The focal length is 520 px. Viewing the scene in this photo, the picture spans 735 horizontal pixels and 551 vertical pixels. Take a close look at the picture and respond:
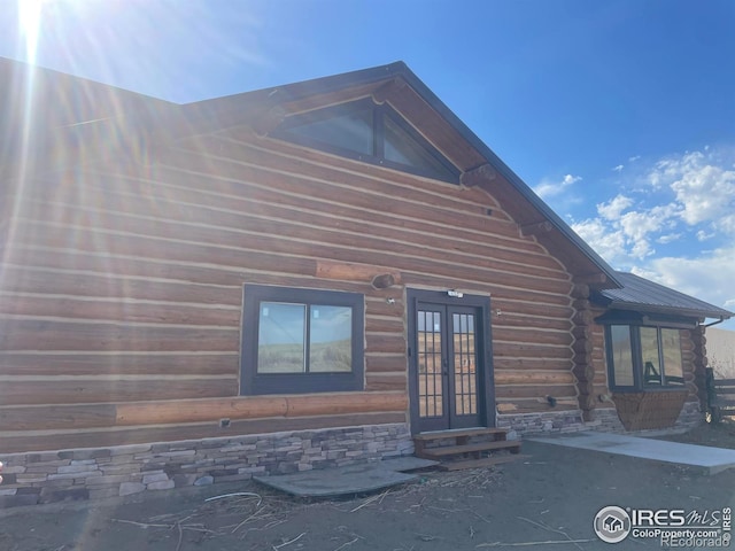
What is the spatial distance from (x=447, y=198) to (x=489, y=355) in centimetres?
270

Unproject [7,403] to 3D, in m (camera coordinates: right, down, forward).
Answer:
(-3.32, 1.18, 4.82)

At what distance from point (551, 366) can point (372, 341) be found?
159 inches

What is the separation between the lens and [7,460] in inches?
187

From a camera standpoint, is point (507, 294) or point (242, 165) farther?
point (507, 294)

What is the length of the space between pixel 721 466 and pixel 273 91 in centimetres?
715

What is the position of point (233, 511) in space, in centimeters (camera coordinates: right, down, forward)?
(-129, 227, 503)

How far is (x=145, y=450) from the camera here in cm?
541

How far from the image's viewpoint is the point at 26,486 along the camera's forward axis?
4.78 m

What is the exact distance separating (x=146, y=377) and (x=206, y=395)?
27.0 inches

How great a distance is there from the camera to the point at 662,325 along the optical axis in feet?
37.0

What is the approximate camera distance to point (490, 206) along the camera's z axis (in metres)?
9.26

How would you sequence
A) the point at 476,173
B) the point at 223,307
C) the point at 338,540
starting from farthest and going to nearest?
the point at 476,173
the point at 223,307
the point at 338,540

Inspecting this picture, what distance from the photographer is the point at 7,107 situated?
15.7 feet

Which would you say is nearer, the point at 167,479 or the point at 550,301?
the point at 167,479

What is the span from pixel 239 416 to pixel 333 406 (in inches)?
50.3

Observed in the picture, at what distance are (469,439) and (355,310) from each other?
8.73ft

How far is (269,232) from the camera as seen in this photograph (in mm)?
6633

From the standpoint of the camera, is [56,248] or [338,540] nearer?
[338,540]

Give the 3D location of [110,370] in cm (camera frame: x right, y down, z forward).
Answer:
(-263, 97, 535)

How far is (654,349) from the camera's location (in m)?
11.2

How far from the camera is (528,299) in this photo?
31.0ft

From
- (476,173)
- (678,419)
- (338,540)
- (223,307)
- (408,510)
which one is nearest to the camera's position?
(338,540)
